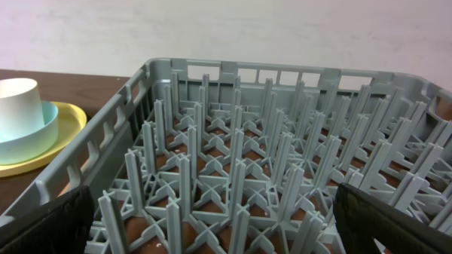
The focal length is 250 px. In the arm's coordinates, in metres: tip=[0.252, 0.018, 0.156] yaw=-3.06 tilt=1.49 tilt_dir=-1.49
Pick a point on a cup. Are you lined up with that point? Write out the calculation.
Cup: pixel (5, 98)
Going straight down, the gripper lands: below the image
Error right in the image: about -0.258 m
Error up in the image: about 0.212 m
Image right, in the arm's axes = (cos(yaw), sin(yaw)) = (cos(-3.06), sin(-3.06)) = (-0.997, -0.082)
Image up, in the arm's axes = (-sin(yaw), cos(yaw)) = (0.082, -0.997)
Move = error right * image right + error up * image up = -0.258 * (-0.997, -0.082) + 0.212 * (0.082, -0.997) = (0.275, -0.190) m
New position = tip + move = (0.252, 0.018) + (0.275, -0.190) = (0.527, -0.172) m
Distance to move = sqrt(0.275^2 + (-0.190)^2) = 0.334 m
Lined up (within 0.02 m)? 0.334 >= 0.02, so no
